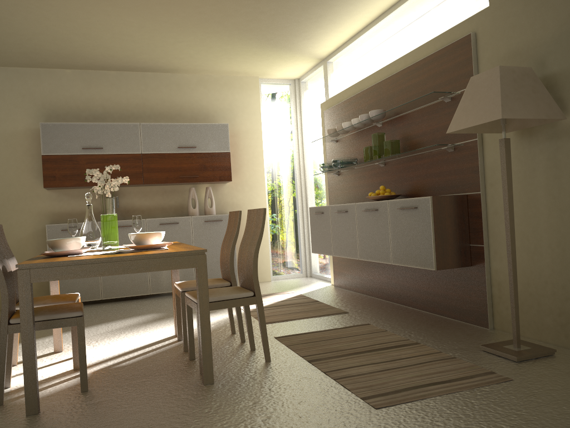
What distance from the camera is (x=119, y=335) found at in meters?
4.32

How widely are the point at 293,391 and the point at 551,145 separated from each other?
2.23 metres

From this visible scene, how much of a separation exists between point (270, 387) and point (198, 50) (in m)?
4.44

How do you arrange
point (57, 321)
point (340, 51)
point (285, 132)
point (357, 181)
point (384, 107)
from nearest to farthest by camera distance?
1. point (57, 321)
2. point (384, 107)
3. point (357, 181)
4. point (340, 51)
5. point (285, 132)

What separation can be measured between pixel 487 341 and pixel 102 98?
5.43 metres

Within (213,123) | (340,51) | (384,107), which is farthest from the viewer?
(213,123)

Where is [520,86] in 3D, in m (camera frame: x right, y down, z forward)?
(1.41, -0.76, 2.97)

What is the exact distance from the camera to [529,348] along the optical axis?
311 centimetres

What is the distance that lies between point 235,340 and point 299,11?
3.26 m

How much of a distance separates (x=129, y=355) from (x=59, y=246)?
3.44 ft

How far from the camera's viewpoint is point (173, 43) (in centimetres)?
566

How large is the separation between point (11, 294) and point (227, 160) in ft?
13.2

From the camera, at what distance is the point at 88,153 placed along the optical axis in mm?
6093

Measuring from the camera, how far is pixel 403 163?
471 centimetres

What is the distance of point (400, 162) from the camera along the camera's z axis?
4753 millimetres

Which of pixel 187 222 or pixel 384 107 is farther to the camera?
pixel 187 222

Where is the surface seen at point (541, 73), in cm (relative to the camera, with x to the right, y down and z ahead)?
(167, -91, 321)

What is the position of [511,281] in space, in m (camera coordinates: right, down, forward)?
(1.44, 0.42, 3.12)

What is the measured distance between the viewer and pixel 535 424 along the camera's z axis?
212 cm

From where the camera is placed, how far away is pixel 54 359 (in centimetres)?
364

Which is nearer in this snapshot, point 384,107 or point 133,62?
point 384,107

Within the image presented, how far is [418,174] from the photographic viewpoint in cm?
449

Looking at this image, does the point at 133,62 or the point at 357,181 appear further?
the point at 133,62
